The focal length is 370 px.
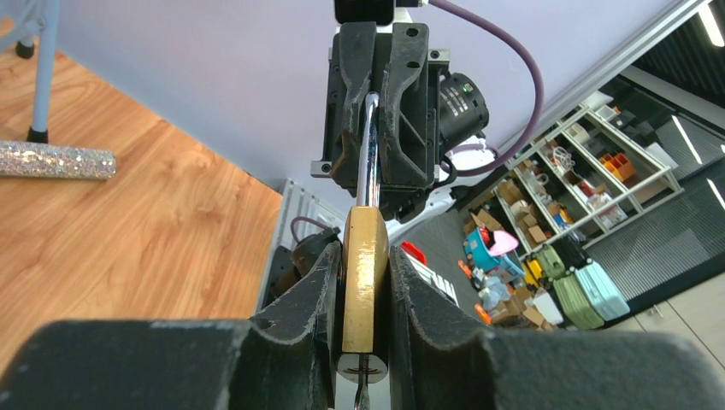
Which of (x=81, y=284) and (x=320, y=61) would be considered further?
(x=320, y=61)

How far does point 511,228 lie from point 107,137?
4.530m

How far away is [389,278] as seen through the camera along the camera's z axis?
0.382 ft

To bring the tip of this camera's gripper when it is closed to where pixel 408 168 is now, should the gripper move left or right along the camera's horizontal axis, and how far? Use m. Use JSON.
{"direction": "right", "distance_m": 0.021}

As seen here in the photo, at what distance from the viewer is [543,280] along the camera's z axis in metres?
3.994

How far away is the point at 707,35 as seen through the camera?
3336 millimetres

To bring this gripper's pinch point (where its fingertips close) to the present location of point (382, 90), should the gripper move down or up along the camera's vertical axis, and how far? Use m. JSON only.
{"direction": "up", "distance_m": 0.068}

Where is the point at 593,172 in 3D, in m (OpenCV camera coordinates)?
(2.639, -0.418, 4.310)

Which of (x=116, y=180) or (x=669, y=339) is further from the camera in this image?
(x=116, y=180)

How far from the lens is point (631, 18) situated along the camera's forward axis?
651 millimetres

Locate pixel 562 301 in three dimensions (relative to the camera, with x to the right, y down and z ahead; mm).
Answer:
(1938, 940, 3688)

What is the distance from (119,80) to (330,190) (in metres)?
0.456

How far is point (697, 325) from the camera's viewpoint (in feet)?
10.428

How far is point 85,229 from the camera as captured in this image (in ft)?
1.430

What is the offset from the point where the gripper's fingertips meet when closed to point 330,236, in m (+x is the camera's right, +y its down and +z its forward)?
(-0.052, 0.021, 0.365)

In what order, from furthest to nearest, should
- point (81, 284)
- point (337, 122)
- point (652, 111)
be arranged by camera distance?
point (652, 111) → point (81, 284) → point (337, 122)

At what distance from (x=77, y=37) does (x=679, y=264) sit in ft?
15.038

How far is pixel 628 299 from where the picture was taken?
362.4 centimetres

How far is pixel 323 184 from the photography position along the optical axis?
0.845m

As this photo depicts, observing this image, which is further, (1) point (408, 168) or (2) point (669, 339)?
(1) point (408, 168)

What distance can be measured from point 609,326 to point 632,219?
3.938 ft

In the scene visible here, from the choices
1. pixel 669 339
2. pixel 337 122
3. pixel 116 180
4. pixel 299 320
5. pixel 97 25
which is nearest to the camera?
pixel 669 339

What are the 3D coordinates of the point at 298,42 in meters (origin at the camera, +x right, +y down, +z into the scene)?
(-0.124, -0.293, 0.649)

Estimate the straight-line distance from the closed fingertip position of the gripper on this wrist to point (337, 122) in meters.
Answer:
0.094

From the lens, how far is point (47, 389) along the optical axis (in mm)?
31

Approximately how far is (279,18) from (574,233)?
435.8cm

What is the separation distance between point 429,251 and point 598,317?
1.808 m
